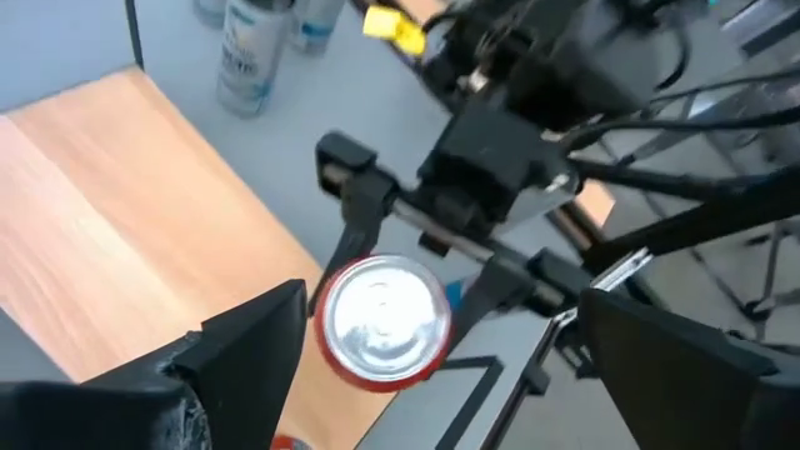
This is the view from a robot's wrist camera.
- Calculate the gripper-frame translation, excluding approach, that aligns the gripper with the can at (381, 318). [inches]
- 0.8 in to the left / 1.7 in down.
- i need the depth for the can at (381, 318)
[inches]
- Approx. 7.1 in.
